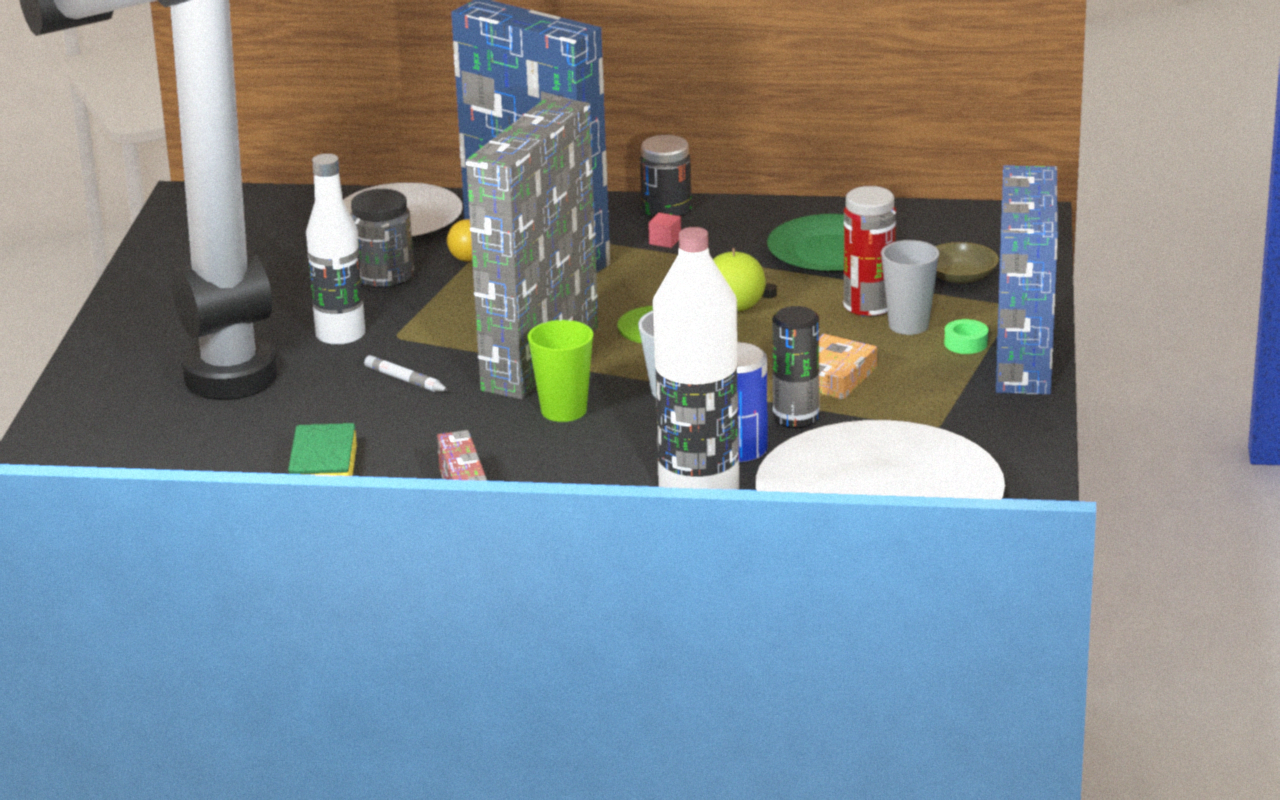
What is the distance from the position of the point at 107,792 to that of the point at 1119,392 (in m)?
2.392

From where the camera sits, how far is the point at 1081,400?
16.939 feet

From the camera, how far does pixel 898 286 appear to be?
352.9 centimetres

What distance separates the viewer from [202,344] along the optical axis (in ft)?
11.391

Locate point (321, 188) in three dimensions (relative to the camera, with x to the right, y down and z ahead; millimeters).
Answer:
(-376, -250, 3503)

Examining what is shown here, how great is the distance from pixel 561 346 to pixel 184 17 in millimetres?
571

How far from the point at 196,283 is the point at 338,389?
0.694ft

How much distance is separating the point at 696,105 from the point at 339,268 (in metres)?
0.657

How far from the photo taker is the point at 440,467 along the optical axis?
3303 mm

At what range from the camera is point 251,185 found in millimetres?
3993

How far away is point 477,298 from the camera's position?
341.1 cm

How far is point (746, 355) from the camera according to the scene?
327.2 cm

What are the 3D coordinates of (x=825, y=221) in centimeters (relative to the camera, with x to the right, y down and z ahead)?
(23.9, -23.0, 381.5)

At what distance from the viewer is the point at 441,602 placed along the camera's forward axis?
3.147m

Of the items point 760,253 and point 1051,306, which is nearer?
point 1051,306

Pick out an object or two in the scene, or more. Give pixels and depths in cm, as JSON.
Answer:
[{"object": "jar", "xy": [383, 237], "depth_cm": 367.3}, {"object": "bottle", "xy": [334, 259], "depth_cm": 353.1}]

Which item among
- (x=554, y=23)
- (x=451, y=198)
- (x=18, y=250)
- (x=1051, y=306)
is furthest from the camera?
(x=18, y=250)

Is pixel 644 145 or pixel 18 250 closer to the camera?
pixel 644 145
